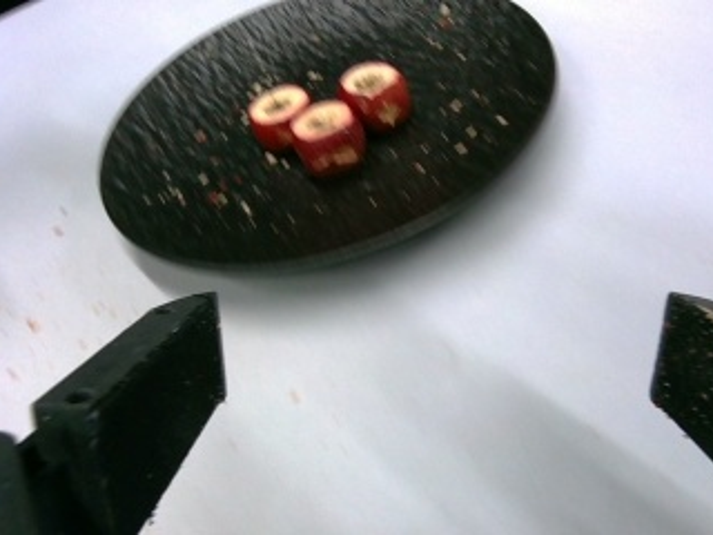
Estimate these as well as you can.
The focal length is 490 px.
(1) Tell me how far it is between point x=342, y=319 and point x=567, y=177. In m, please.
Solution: 0.104 metres.
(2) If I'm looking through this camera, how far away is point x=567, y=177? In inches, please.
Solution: 7.3 inches.
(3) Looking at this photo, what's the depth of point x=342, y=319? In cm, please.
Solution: 17.3 centimetres.
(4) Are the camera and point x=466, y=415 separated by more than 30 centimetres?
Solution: No.
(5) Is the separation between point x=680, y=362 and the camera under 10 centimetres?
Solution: Yes.
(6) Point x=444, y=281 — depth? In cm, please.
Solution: 17.1 centimetres.
